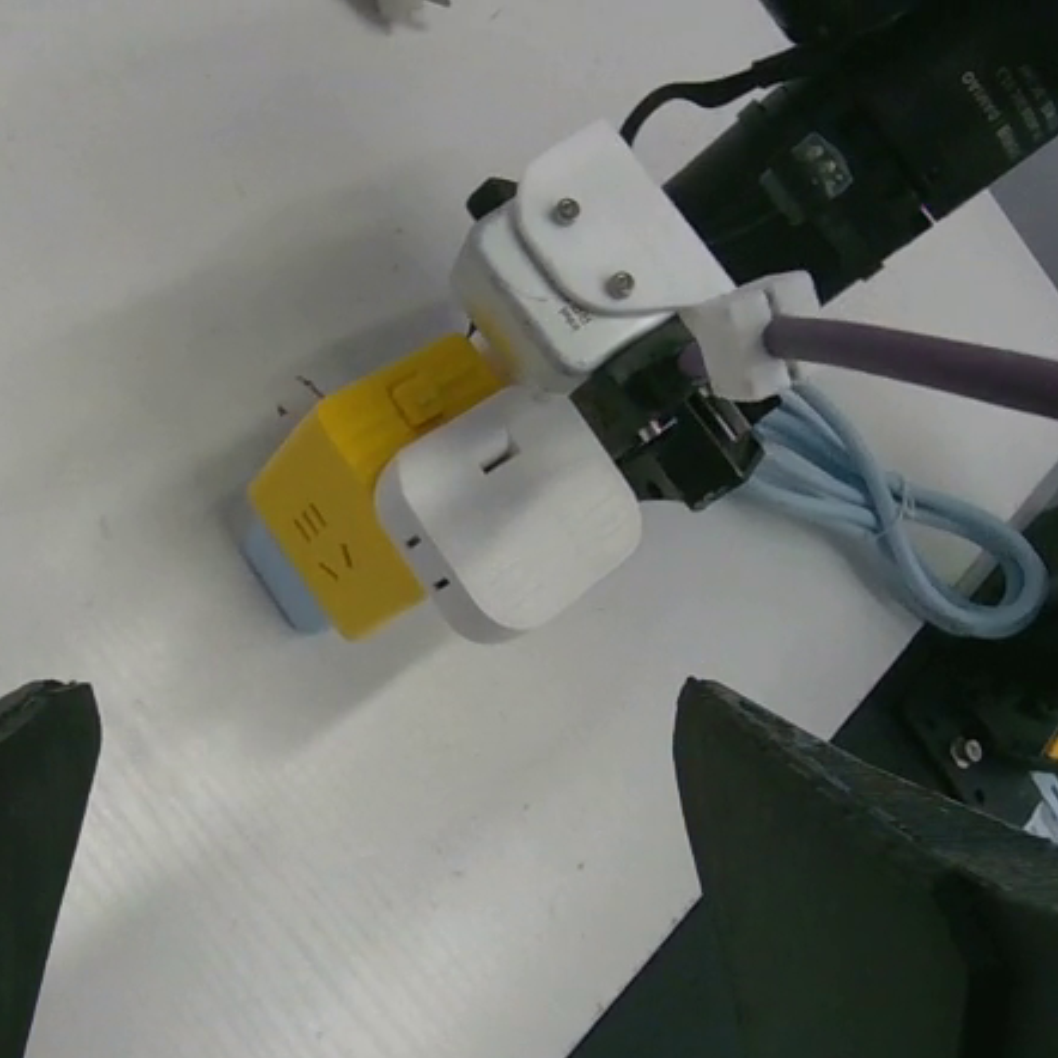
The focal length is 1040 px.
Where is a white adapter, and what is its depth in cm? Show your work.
Location: (506, 506)
Edge pixels: (450, 423), (571, 605)
Size in pixels = sqrt((571 - 450)^2 + (605 - 423)^2) = 219 px
Real size: about 5.1 cm
Distance = focal length * real size / size in pixels = 1040 * 5.1 / 219 = 24.2 cm
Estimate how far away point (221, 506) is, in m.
0.35
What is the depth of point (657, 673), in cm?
43.0
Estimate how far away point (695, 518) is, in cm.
47.3
